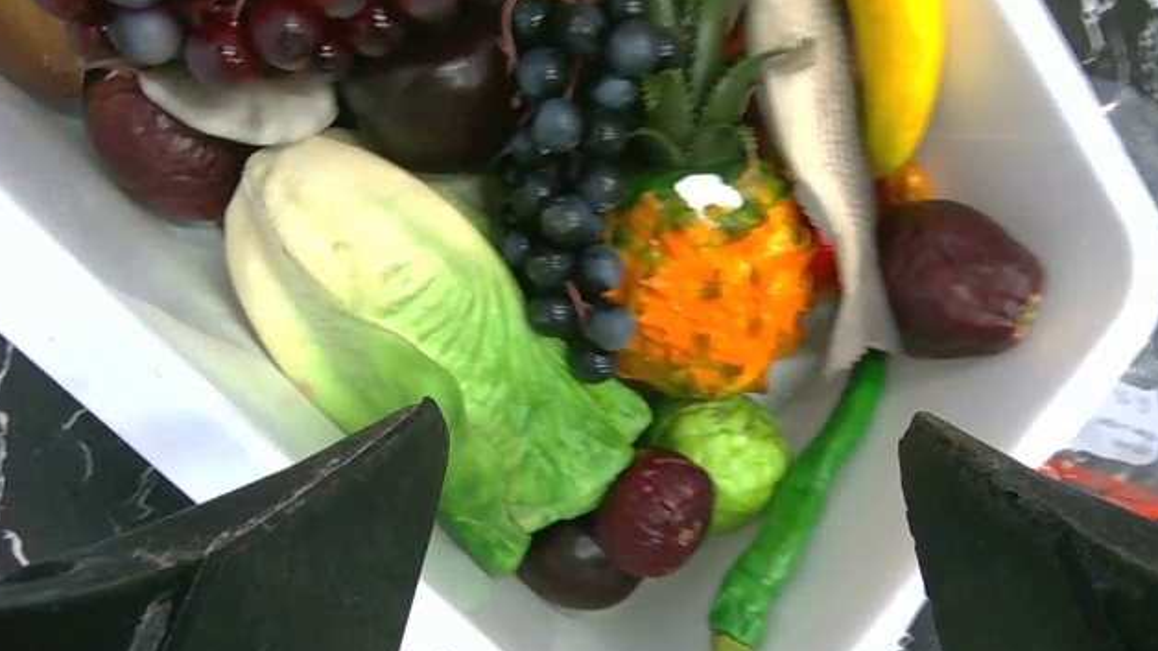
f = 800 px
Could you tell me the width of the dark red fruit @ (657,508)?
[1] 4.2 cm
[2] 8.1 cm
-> 1
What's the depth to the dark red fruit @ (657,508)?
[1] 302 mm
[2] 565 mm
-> 1
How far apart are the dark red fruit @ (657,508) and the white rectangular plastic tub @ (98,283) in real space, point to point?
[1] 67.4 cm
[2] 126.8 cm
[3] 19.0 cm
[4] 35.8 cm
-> 3
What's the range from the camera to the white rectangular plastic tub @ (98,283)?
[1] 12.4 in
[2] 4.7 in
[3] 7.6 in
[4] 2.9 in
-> 3
